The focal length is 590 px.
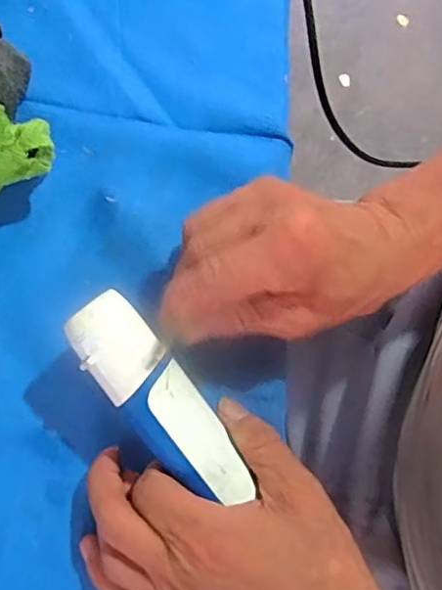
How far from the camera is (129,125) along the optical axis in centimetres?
36.7

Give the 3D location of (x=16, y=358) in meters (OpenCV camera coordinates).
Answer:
(-0.118, 0.036, 0.325)

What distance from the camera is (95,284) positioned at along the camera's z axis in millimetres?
340

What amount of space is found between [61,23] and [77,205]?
132mm

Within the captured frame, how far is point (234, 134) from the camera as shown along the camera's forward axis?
37.3cm

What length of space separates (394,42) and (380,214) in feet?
3.10

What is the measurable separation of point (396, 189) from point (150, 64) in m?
0.18

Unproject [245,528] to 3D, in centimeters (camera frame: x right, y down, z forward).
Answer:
(0.9, 10.3, 26.7)

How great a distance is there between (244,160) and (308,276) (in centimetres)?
12.3

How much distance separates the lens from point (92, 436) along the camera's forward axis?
1.042 ft

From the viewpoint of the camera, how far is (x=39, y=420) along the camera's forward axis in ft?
1.04

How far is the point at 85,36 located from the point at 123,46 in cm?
2.6

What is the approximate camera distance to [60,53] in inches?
14.74

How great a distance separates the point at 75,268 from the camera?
34.0 centimetres

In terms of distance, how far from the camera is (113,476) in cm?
29.6

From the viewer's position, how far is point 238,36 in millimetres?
394

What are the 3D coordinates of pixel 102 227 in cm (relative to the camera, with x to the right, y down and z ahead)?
(-7.3, -4.0, 34.5)
